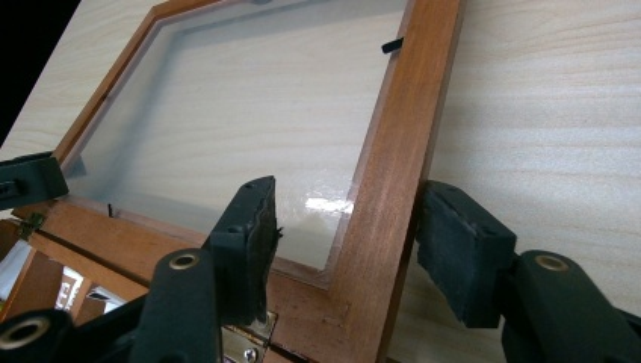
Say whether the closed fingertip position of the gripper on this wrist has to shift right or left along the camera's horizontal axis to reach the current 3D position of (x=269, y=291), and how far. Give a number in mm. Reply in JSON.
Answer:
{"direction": "left", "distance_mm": 22}

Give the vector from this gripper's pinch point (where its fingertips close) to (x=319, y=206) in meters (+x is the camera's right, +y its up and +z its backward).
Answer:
(-0.009, -0.006, -0.046)

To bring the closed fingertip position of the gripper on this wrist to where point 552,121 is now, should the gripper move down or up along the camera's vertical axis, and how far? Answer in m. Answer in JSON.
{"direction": "up", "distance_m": 0.029}

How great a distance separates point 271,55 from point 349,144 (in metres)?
0.097

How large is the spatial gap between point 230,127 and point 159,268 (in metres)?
0.157

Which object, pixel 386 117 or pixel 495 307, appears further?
pixel 386 117

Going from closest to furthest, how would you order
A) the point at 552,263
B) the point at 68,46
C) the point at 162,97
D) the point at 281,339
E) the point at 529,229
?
the point at 552,263 < the point at 281,339 < the point at 529,229 < the point at 162,97 < the point at 68,46

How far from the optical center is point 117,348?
6.1cm

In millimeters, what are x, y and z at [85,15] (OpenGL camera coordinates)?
(-319, 225, -444)

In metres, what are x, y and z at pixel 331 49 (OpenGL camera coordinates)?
(0.007, 0.077, -0.191)

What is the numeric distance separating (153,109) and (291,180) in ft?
0.540

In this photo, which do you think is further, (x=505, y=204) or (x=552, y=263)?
(x=505, y=204)

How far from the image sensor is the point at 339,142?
0.544ft

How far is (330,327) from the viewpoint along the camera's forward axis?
8.6cm

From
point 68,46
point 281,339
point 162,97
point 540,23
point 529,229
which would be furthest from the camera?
point 68,46

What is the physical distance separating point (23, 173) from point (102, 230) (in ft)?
0.221

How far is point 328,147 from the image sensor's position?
0.168 metres

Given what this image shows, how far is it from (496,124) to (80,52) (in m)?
0.476

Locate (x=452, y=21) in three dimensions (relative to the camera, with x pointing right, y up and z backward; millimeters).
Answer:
(41, 50, -102)

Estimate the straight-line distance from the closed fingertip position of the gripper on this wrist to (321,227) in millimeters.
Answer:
45

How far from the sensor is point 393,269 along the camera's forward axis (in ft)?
0.284

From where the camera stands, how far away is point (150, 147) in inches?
9.83

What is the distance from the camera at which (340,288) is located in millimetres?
91

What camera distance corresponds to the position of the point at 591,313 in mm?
52

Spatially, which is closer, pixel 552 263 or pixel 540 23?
pixel 552 263

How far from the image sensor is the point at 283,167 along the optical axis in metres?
0.178

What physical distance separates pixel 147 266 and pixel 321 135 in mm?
100
